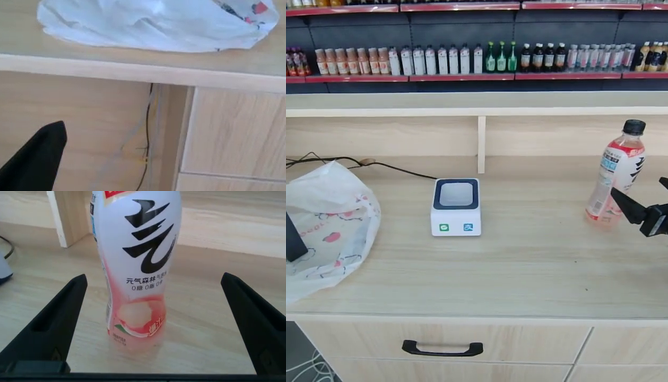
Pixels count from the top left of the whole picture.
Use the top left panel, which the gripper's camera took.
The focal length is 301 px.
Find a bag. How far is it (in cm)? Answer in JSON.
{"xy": [152, 11], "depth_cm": 24.7}
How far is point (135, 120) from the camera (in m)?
0.97
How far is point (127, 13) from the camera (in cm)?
25.5
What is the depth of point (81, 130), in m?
1.02
